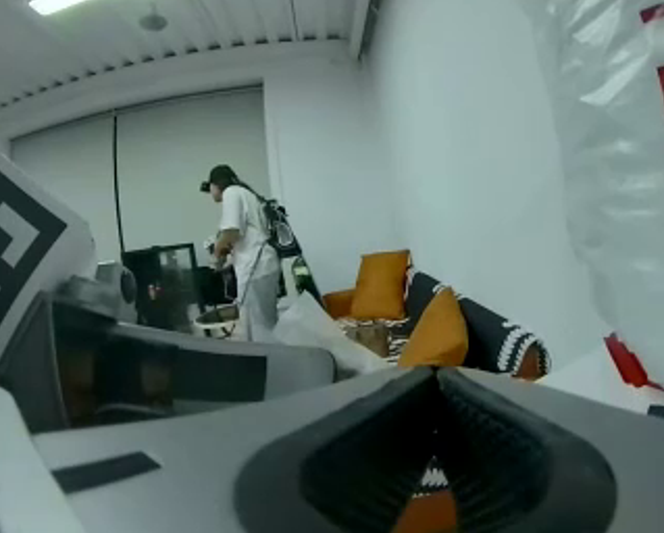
- As seen in the photo, which lies farther from the camera: the spot at pixel x=648, y=450 or the spot at pixel x=180, y=271?
- the spot at pixel x=180, y=271
- Distance of the spot at pixel x=629, y=113 from the lens? Measure in centimeters.
- 12.1 centimeters
- Which one's nearer, the spot at pixel x=180, y=123 or the spot at pixel x=513, y=292?
- the spot at pixel x=513, y=292
- I'd like the distance from the camera to the spot at pixel x=648, y=11. Measure in centimeters.
- 8.2 centimeters
